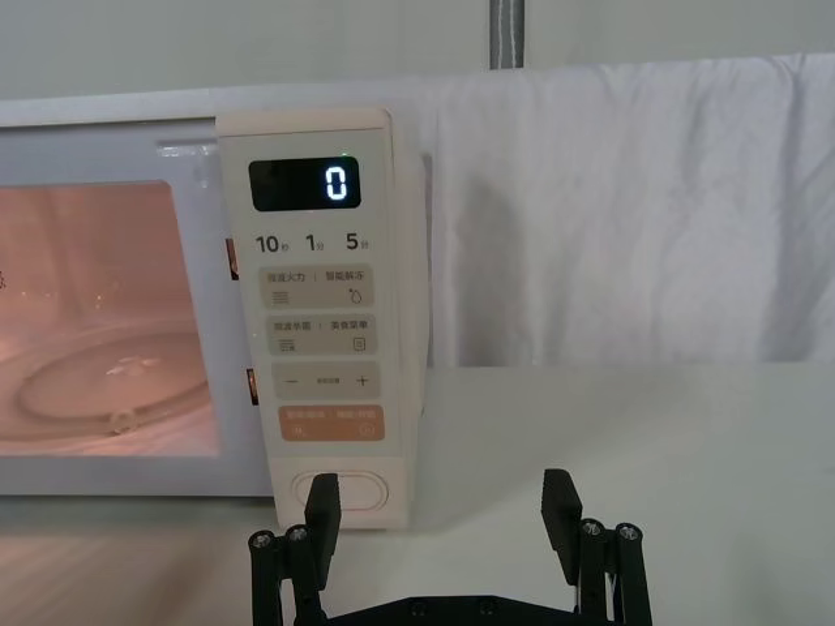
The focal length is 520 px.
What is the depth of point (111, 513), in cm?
35.0
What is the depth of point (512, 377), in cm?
52.8
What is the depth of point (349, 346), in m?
0.273
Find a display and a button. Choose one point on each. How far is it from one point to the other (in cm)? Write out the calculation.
Display: pixel (291, 183), depth ≈ 24.4 cm
Button: pixel (355, 378), depth ≈ 27.9 cm
Difference across the image ≈ 10.1 cm
Depth difference = 27.9 - 24.4 = 3.5 cm
Distance = √(difference across the image² + depth difference²) = √(10.1² + 3.5²) = 10.7 cm
